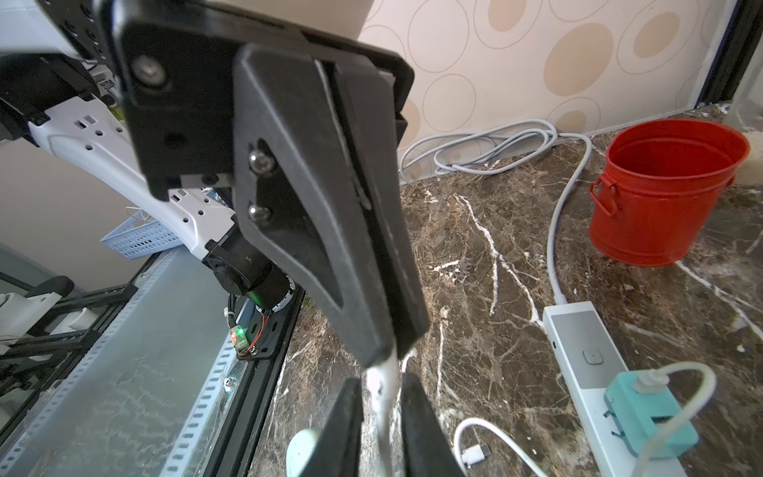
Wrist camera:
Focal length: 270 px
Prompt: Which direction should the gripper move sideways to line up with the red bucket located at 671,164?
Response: right

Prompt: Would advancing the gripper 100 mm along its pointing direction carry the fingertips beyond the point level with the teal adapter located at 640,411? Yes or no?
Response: Yes

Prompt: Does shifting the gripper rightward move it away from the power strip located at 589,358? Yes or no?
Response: No

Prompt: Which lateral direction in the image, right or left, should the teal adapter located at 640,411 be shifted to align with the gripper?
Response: left

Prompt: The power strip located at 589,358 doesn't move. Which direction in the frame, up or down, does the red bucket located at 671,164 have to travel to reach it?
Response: down

